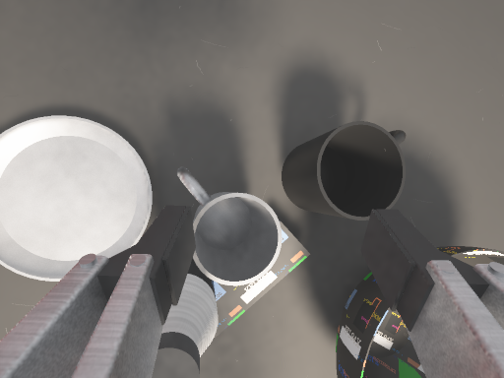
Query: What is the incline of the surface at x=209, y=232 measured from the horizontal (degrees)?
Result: 0
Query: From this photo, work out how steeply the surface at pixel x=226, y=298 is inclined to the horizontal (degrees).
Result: 11
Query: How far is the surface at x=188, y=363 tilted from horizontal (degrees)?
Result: 1
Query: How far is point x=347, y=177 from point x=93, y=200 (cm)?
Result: 28
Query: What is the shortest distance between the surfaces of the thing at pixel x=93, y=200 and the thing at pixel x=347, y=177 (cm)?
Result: 14
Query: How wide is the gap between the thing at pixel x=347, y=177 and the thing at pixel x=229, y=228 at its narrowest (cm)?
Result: 4
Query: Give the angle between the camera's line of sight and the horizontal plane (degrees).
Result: 79
